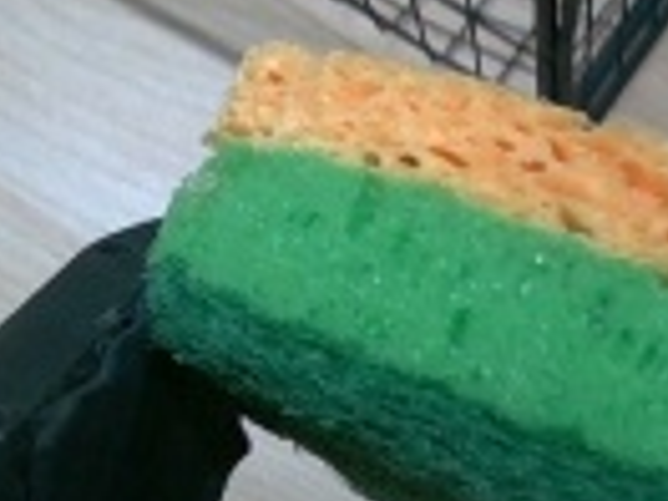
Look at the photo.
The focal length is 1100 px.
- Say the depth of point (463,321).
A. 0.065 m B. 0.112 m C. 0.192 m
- A. 0.065 m
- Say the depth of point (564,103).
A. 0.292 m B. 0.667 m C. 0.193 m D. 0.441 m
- C. 0.193 m
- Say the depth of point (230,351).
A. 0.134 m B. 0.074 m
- B. 0.074 m
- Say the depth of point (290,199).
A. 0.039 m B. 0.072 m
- B. 0.072 m
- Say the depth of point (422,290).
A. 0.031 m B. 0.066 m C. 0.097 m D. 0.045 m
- B. 0.066 m
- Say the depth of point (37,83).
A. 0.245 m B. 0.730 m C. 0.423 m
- A. 0.245 m
